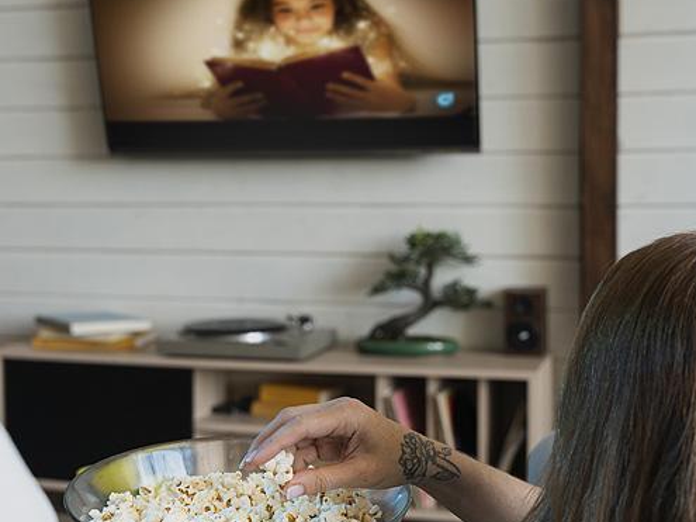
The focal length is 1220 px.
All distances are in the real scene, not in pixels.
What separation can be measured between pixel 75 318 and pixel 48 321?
9cm

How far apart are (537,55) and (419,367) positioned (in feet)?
3.17

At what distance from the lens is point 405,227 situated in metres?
3.74

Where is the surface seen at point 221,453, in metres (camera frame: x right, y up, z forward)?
(-0.13, -0.21, 1.29)

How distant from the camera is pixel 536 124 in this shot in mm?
3572

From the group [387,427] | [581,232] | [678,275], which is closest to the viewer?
[678,275]

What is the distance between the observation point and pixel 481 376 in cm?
344

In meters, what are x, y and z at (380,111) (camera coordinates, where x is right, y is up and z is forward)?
(0.10, 0.44, 3.61)

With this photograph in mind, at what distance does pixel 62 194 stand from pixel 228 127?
27.2 inches

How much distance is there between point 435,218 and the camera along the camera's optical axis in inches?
146

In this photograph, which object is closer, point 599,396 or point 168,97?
point 599,396

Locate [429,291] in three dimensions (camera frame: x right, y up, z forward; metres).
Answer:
(0.24, -0.09, 3.63)

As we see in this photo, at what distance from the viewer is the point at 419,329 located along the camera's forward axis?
382 centimetres

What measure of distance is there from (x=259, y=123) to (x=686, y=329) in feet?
9.20

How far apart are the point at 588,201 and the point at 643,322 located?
7.92 ft

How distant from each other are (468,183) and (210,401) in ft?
3.49

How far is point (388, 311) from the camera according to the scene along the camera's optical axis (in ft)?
12.5

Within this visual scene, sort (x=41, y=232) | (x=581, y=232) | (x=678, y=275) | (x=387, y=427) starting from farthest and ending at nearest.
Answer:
1. (x=41, y=232)
2. (x=581, y=232)
3. (x=387, y=427)
4. (x=678, y=275)

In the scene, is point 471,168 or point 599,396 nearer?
point 599,396

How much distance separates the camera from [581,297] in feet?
11.7

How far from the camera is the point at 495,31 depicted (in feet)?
11.7

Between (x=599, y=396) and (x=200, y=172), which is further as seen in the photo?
(x=200, y=172)

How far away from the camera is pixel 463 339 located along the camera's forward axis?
3776 mm
